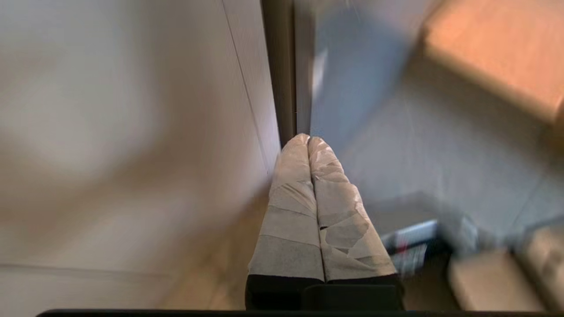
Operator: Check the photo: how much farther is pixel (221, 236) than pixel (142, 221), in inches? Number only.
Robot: 18.1
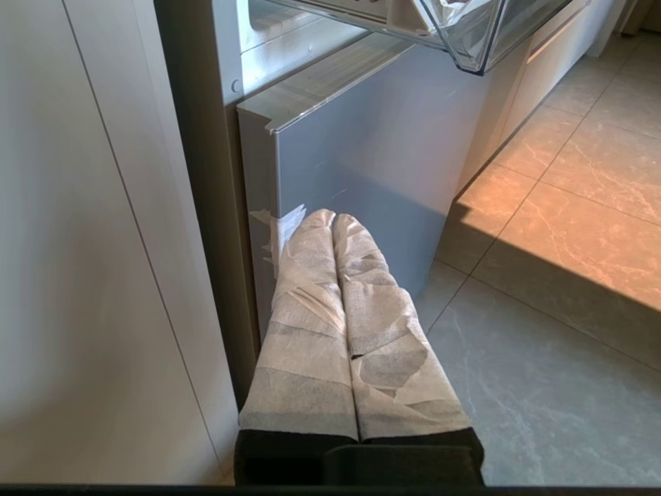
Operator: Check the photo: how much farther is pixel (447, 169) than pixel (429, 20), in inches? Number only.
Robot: 22.1
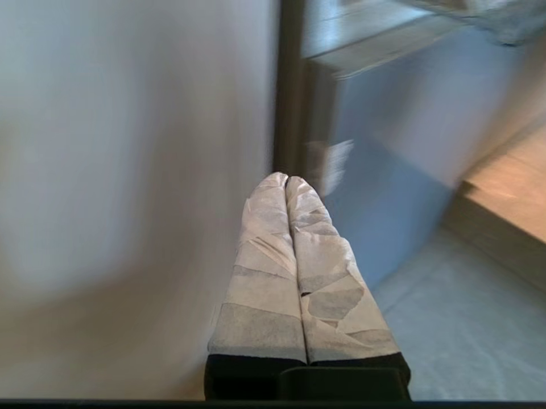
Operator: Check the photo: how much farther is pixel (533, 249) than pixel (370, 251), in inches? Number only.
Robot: 16.2
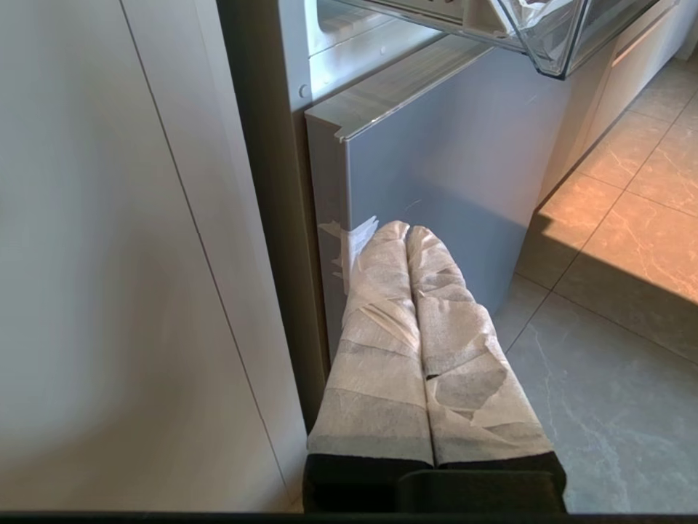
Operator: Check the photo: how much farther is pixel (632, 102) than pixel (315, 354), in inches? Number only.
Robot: 52.6
